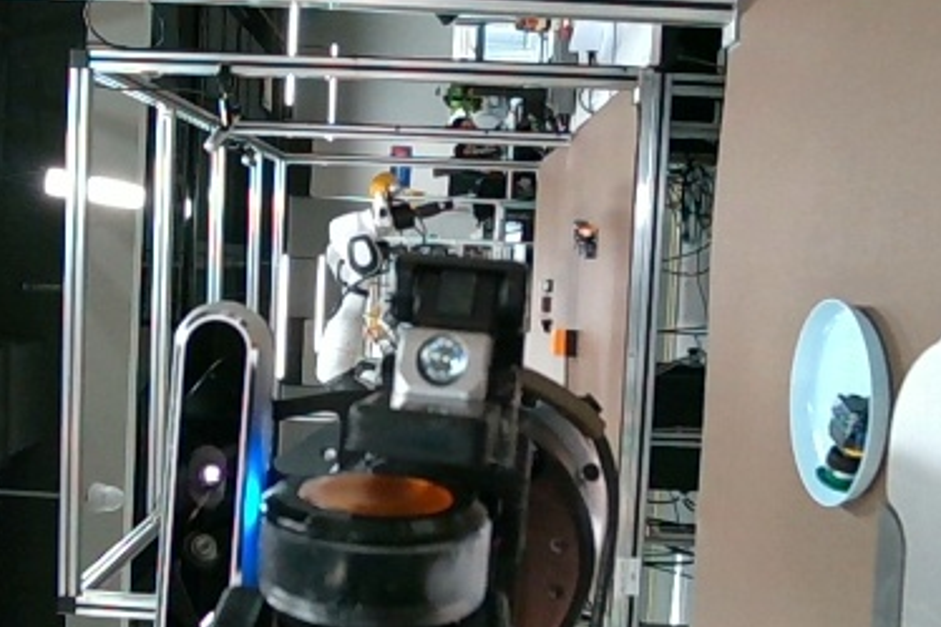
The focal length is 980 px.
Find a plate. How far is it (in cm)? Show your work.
Location: (839, 366)
Endpoints: (840, 303), (840, 504)
Size in pixels = 504 − 303 = 201 px
True size ≈ 17.6 cm
Distance from the camera = focal length × true size ÷ size in pixels = 980 × 17.6 ÷ 201 = 85.8 cm
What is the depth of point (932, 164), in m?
0.73
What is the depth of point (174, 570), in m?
0.31
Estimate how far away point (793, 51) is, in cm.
105.5
